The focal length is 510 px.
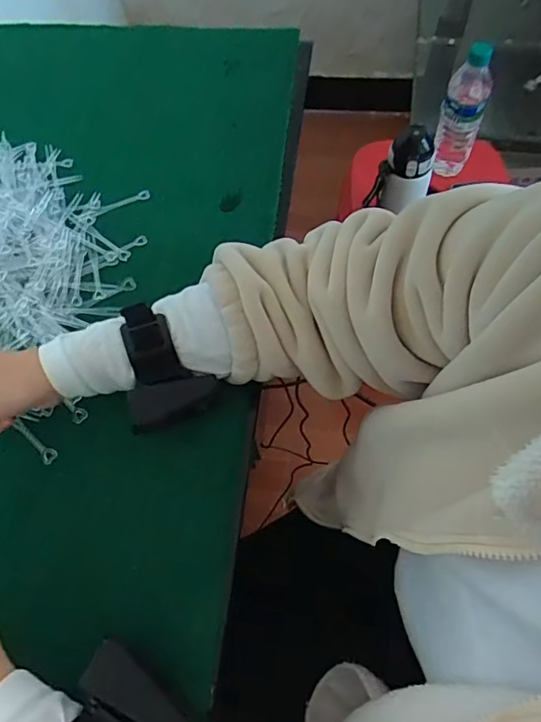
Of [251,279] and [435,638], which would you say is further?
[251,279]

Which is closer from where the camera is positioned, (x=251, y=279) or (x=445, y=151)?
(x=251, y=279)

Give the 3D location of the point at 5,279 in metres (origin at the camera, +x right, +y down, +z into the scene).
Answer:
(-0.253, -0.078, 0.488)

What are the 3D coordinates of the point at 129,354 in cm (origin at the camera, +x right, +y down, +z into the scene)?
(-10.7, -0.5, 38.8)

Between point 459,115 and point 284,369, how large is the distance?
24.47 inches

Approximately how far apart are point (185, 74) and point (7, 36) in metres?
0.246

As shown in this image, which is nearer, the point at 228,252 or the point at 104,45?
the point at 228,252

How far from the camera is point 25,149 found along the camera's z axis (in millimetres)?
570

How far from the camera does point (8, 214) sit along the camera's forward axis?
0.518m

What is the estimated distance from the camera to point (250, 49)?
65.2cm

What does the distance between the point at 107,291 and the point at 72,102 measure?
1.681 feet

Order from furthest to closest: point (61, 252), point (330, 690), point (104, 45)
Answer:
point (104, 45) → point (61, 252) → point (330, 690)

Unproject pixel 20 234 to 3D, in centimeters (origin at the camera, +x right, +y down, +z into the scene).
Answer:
(-24.9, -12.6, 51.0)

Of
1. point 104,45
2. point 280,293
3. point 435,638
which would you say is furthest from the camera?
point 104,45

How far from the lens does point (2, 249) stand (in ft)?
1.629

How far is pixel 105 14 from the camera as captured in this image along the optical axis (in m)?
1.450

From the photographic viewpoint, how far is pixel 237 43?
649 mm

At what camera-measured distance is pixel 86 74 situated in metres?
0.771

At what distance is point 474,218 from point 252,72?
1.672ft

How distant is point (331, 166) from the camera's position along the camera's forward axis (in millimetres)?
1506

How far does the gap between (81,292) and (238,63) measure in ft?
1.328

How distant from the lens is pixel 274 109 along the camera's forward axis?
0.787 metres

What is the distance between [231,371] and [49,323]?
7.33 inches
